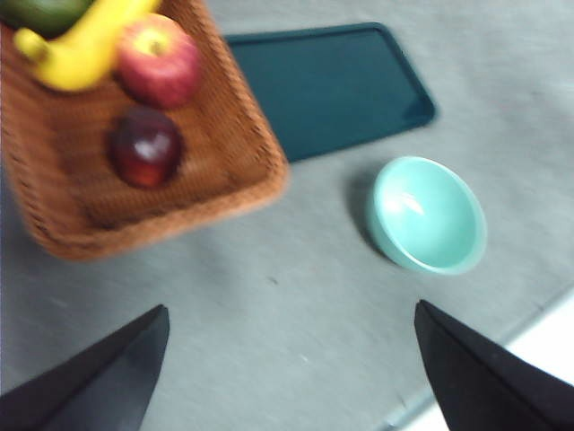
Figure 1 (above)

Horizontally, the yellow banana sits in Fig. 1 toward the left.
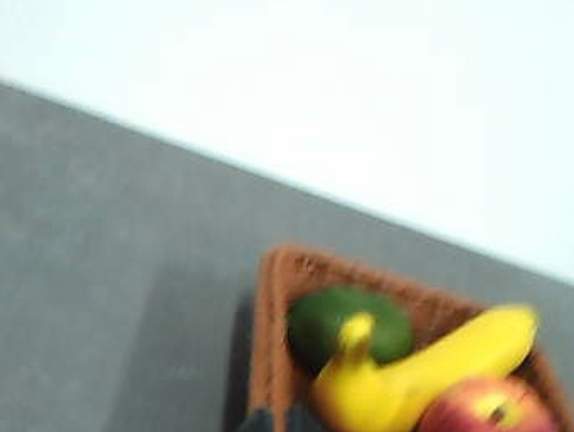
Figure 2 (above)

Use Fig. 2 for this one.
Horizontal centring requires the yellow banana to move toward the left.
